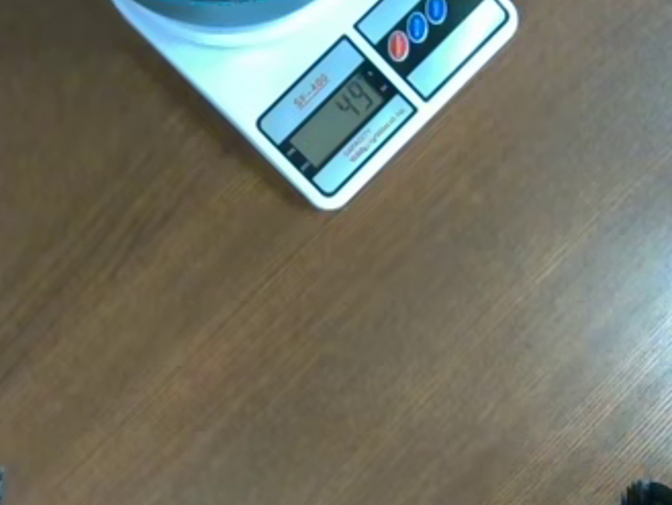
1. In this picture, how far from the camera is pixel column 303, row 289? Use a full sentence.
In this image, the depth of pixel column 303, row 289 is roughly 14.2 inches.
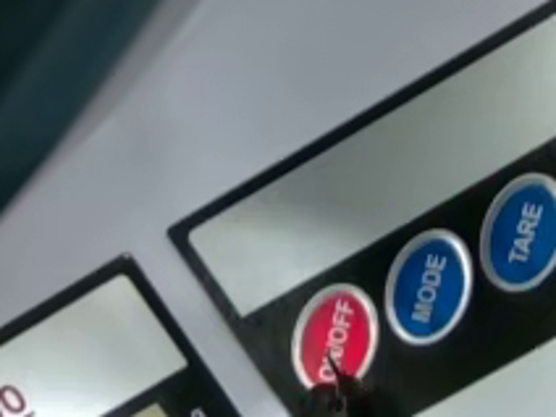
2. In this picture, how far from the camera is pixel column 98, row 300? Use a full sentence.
In this image, the depth of pixel column 98, row 300 is roughly 4.6 inches.
